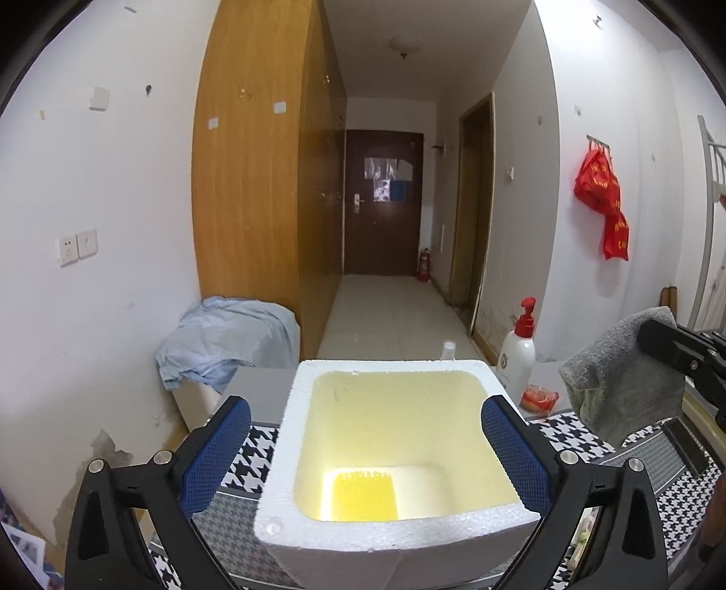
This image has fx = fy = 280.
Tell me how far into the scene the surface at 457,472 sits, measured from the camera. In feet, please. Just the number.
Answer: 0.8
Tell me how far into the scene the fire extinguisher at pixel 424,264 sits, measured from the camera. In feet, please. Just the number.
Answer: 12.0
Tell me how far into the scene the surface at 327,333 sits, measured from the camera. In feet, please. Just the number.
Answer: 7.4
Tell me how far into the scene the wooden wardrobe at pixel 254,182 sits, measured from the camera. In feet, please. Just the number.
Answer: 3.8
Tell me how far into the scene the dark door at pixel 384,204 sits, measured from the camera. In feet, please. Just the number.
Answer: 11.6
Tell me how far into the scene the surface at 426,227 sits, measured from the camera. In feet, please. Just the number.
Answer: 11.9
